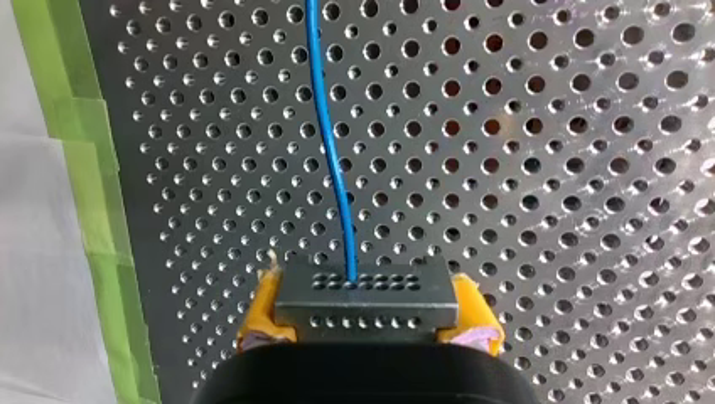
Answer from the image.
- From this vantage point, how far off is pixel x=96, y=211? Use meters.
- 0.351 m.
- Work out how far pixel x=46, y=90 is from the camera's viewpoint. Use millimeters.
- 327 mm.
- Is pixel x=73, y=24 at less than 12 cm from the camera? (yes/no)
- No.
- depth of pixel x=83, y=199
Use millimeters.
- 351 mm.
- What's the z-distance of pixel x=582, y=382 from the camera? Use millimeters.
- 297 mm.
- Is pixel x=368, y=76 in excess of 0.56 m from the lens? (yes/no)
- No.
